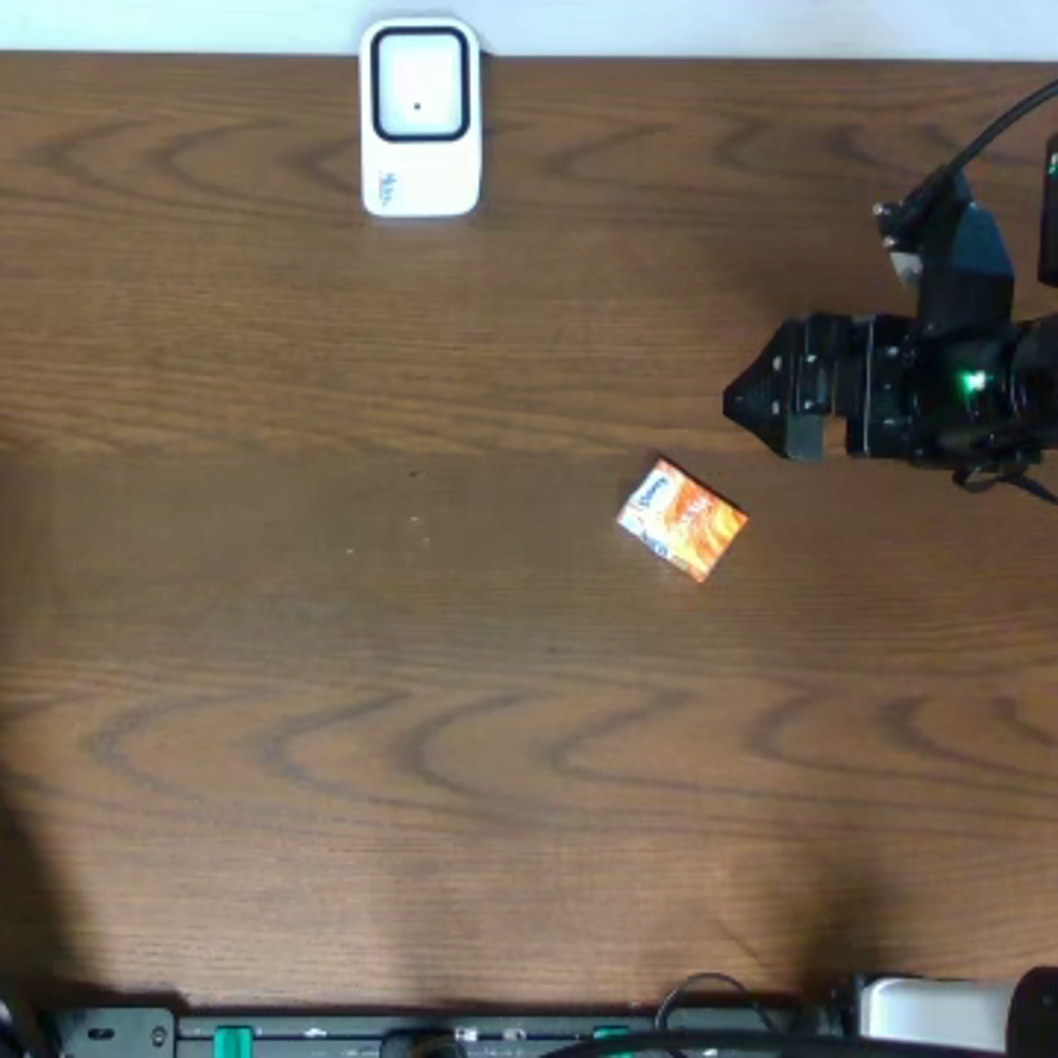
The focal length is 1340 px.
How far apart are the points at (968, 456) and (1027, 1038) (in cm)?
26.4
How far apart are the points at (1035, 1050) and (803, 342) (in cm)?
30.7
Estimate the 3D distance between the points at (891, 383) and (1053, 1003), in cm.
27.1
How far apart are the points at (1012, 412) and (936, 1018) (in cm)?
27.7
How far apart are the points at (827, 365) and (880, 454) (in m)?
0.05
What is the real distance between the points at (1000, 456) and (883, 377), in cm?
8.0
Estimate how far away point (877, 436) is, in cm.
60.6
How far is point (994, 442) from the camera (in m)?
0.58
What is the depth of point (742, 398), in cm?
68.4
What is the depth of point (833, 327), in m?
0.62
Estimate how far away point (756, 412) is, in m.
0.67
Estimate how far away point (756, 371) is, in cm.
66.9
